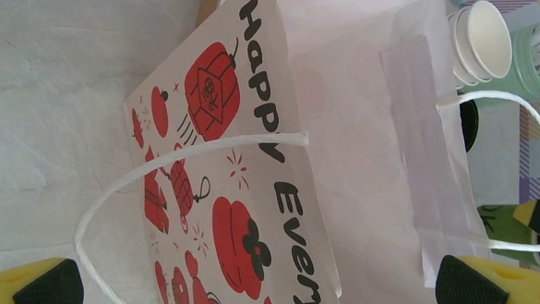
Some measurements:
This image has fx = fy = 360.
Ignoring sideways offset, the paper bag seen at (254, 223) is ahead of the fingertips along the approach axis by 0.072 m.
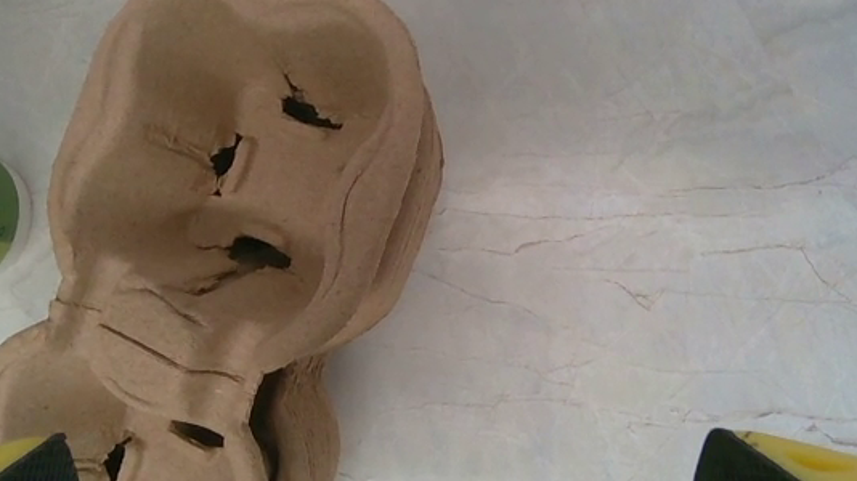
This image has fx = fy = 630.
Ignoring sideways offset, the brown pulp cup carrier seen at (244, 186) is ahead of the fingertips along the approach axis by 0.125 m.
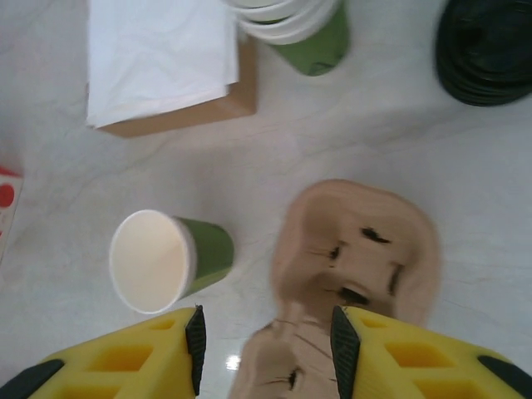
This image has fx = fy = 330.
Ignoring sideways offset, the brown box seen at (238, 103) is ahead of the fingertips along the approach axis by 0.278 m.
